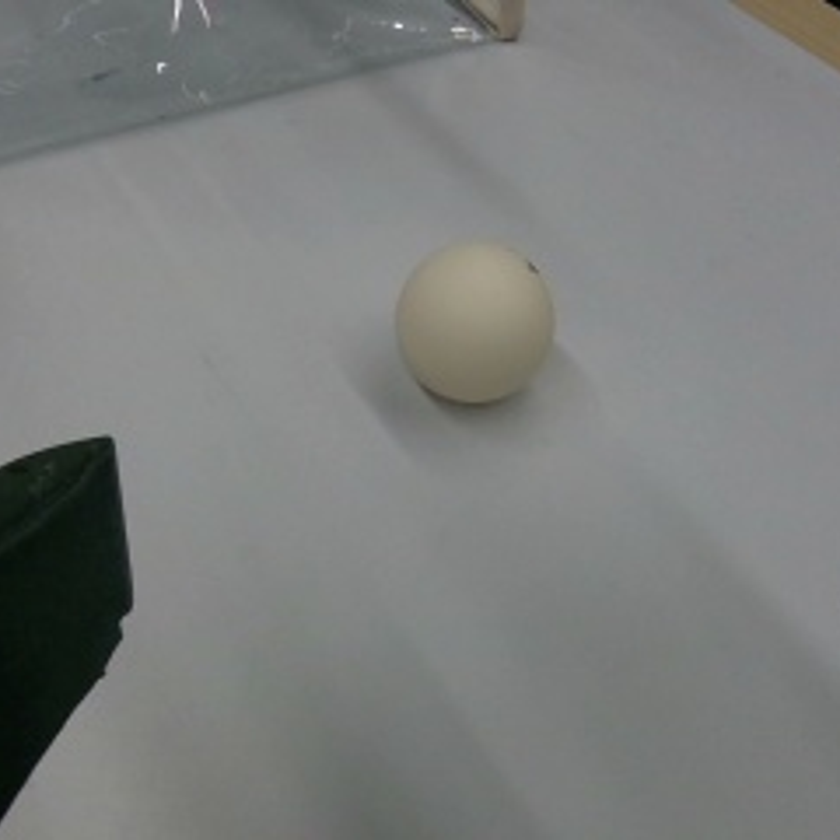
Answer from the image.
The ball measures 4 centimetres across.
